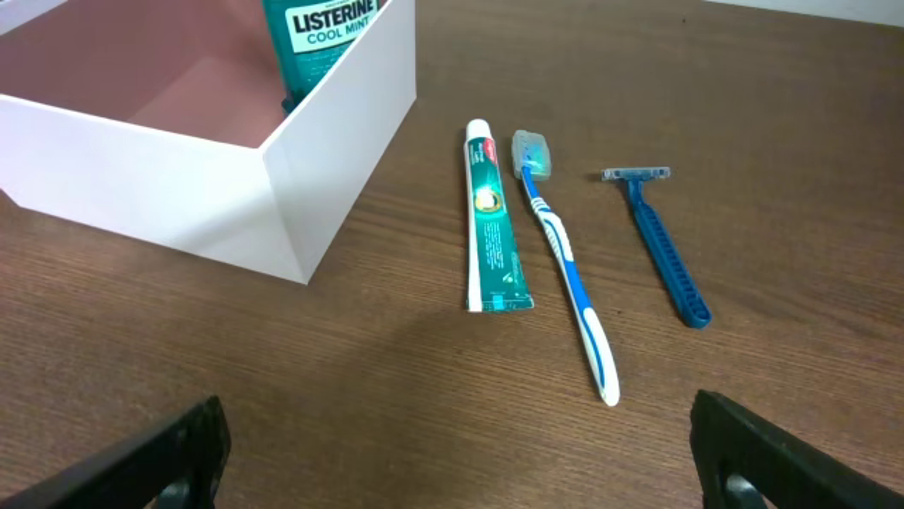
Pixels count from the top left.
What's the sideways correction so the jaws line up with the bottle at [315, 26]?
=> Left by 7.6 cm.
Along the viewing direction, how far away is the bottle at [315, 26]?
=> 25.5 cm.
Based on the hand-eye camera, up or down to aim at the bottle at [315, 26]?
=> Up.
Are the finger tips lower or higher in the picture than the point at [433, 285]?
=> Lower.
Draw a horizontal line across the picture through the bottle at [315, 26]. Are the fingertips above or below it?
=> Below.
